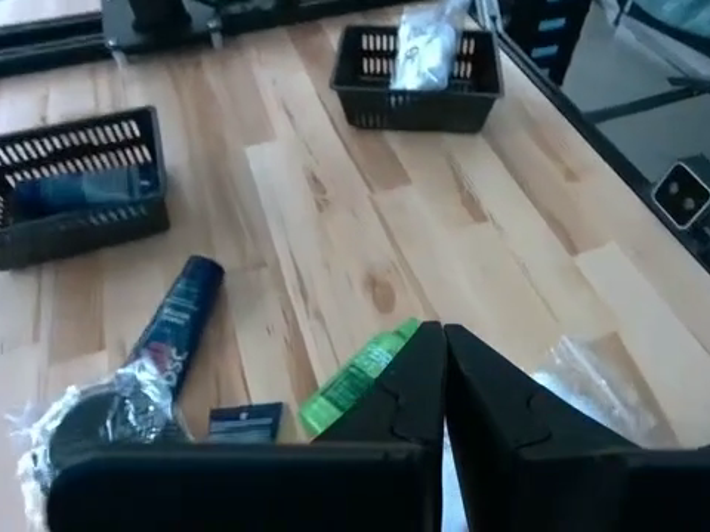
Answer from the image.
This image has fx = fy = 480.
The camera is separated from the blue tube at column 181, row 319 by 0.338 meters.
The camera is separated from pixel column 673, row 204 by 0.374 meters.
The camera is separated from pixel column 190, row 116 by 0.503 meters.
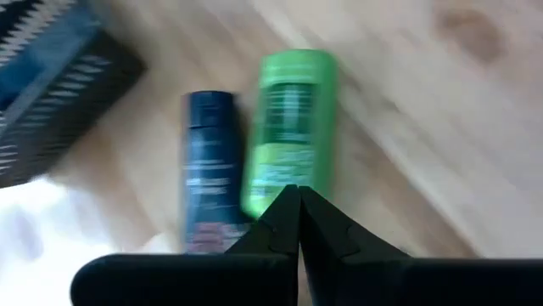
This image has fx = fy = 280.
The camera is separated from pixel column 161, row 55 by 0.183 meters.
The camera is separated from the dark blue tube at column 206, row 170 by 0.137 meters.
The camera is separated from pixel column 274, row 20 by 0.159 meters.
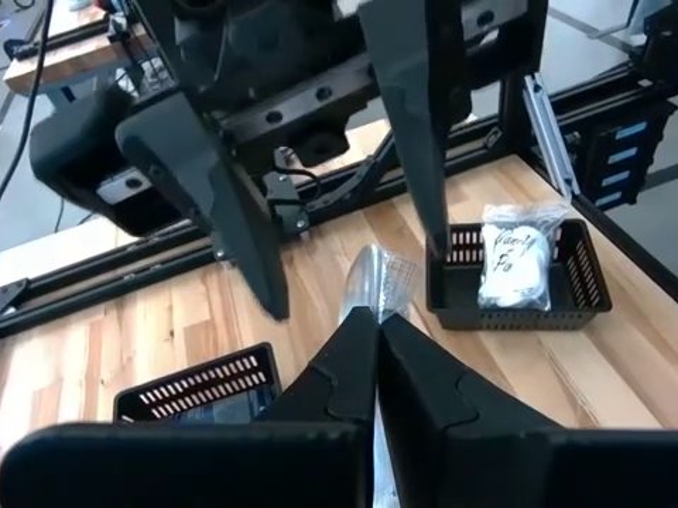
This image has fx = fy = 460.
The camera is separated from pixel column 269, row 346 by 0.429 meters.
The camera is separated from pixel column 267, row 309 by 0.122 meters.
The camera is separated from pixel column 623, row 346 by 0.421 meters.
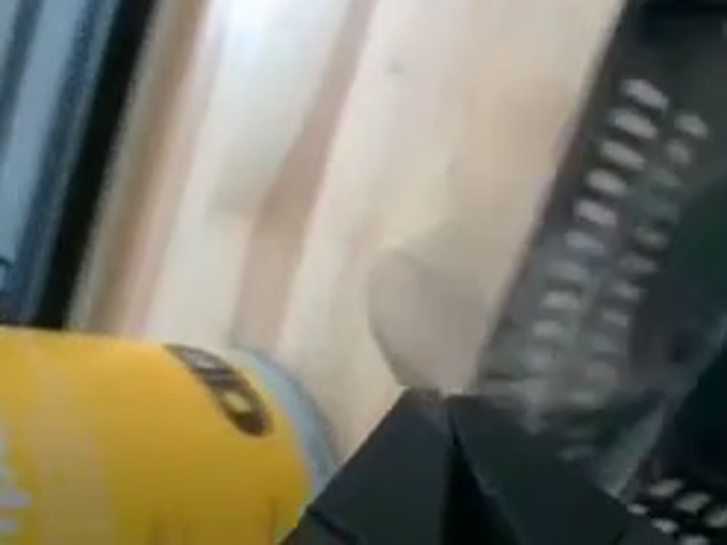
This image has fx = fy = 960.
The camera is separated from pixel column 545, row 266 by 0.210 meters.
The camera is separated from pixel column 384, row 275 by 0.287 meters.
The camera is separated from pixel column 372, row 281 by 0.289 meters.
